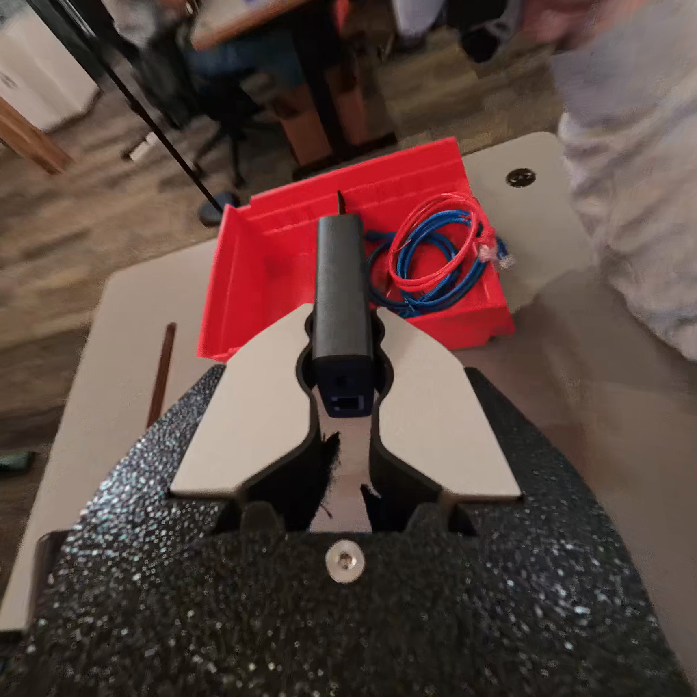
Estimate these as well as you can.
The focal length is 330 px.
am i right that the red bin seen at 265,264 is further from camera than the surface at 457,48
no
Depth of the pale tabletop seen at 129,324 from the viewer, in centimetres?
51.8 centimetres
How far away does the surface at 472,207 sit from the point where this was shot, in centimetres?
32.1 centimetres
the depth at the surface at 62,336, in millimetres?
1707 millimetres
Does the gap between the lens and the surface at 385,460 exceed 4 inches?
no
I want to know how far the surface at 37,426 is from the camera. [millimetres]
1485 millimetres
